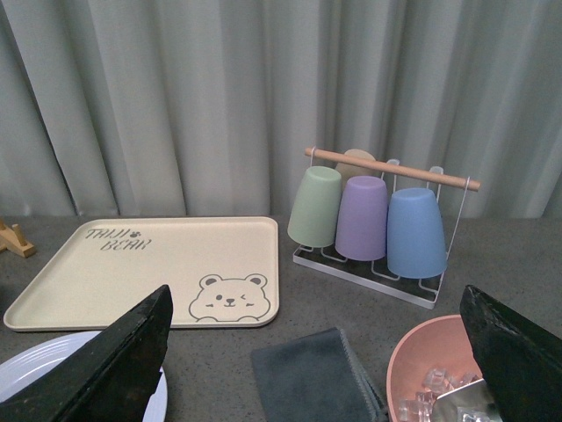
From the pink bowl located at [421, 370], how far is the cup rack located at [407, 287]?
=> About 0.179 meters, straight-line.
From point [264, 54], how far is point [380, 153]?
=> About 0.291 meters, straight-line.
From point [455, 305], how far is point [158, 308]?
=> About 0.516 meters, straight-line.
